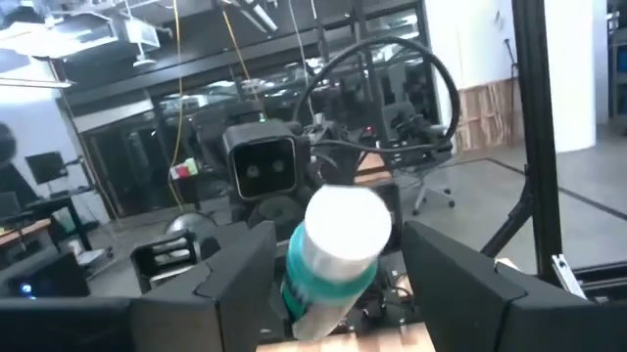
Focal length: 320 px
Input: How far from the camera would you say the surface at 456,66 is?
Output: 420.1 centimetres
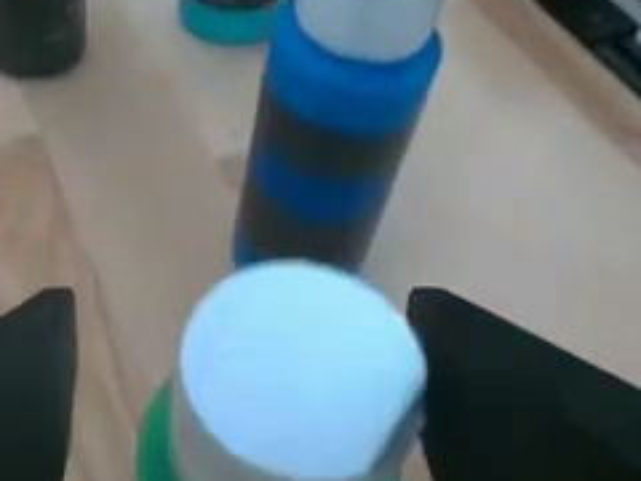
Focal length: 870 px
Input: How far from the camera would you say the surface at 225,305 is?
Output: 9.7 centimetres
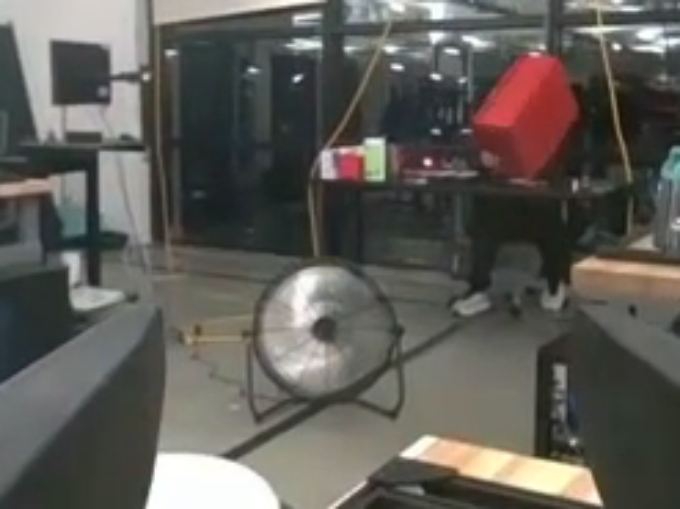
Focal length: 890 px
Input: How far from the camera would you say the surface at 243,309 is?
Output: 472.2 centimetres
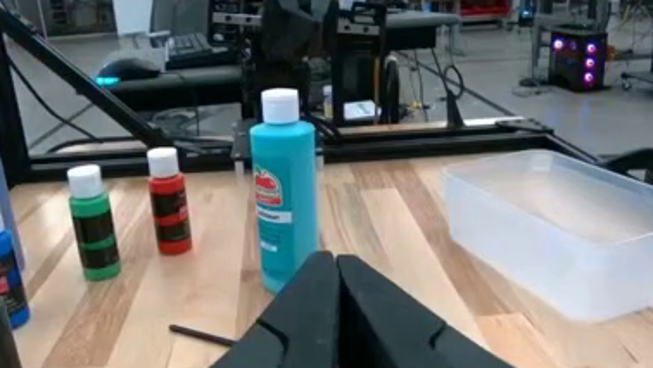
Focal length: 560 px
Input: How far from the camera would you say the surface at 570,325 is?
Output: 41.1 centimetres
